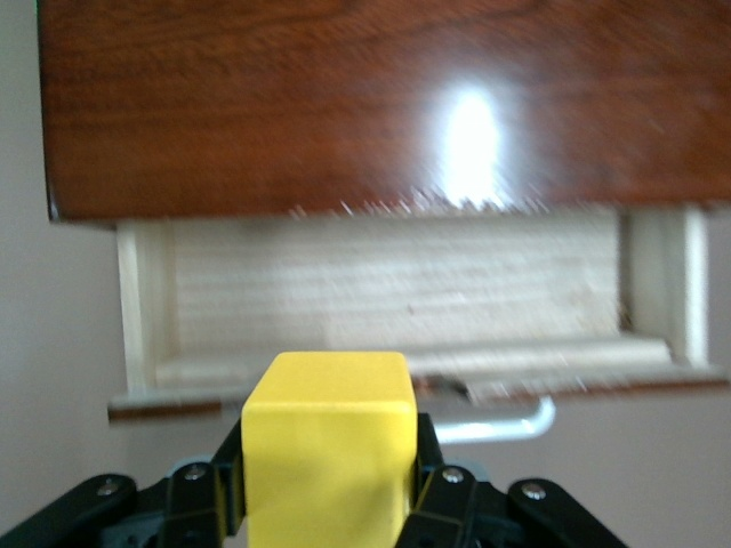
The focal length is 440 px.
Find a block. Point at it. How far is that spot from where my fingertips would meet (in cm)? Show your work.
Where the fingertips would meet: pixel (339, 436), depth ~ 16.4 cm
Block: pixel (328, 417), depth ~ 12.4 cm
Ahead = object depth - fingertip depth = 12.4 - 16.4 = -4.0 cm
Right of the fingertips ~ 0.0 cm
Down from the fingertips ~ -2.0 cm
Total distance = sqrt(ahead**2 + right**2 + down**2) = sqrt((-4.0)**2 + 0.0**2 + (-2.0)**2) = 4.5 cm
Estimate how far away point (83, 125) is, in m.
0.20
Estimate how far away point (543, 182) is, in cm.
20.6
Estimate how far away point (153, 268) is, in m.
0.26
